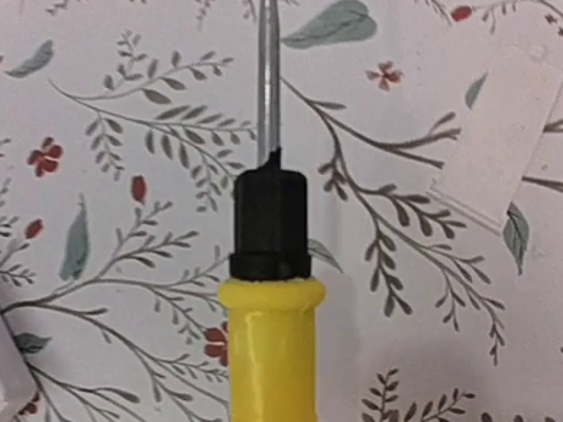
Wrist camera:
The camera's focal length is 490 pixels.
How far off is the spot at x=546, y=395 from whoever took this picture in cm? Answer in JSON.
Answer:
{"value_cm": 12.7}
Would you say the spot at x=141, y=123 or the spot at x=267, y=370 is farther from the camera? Answer in JSON.
Answer:
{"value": "spot at x=141, y=123"}
Work out how far the spot at x=73, y=182 is from the camera's viewpoint. [cm] Answer in JSON.
Answer:
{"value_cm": 17.6}
How far into the scene is the spot at x=278, y=255, counting from the camera in cm? Answer in JSON.
Answer:
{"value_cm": 7.9}
how far between the spot at x=141, y=123 and the spot at x=73, y=182
[cm] Answer in JSON.
Answer:
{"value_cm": 3.5}
Can you tell how far the spot at x=277, y=223 is from the camera in cm? Answer in JSON.
Answer:
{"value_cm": 8.0}
From the camera, how far is the spot at x=513, y=113 in cm? Answer in JSON.
Answer:
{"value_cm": 14.6}
Length of the straight line joining the spot at x=278, y=255 and the spot at x=277, y=223 in cm? Answer in JSON.
Answer:
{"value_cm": 0.5}
